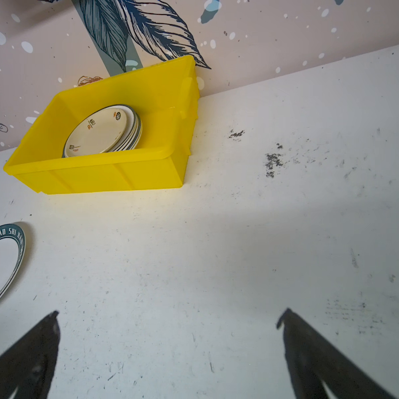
Only counting the approach direction, the yellow plastic bin at (x=102, y=176) is forward of the fingertip plane by 312 mm.
To line the gripper up with the yellow plastic bin at (x=102, y=176), it needs to move 120 mm left.
